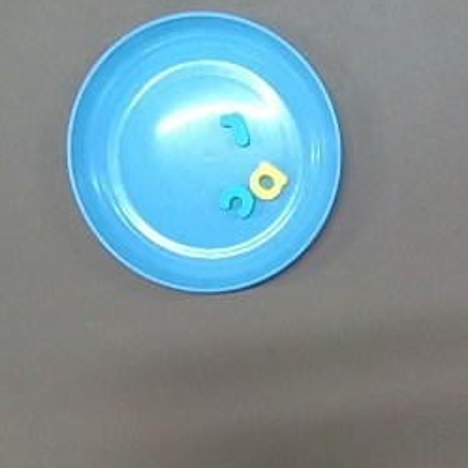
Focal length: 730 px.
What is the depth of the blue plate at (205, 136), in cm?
52.0
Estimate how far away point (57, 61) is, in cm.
53.4
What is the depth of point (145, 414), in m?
0.584
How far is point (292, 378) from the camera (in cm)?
57.8
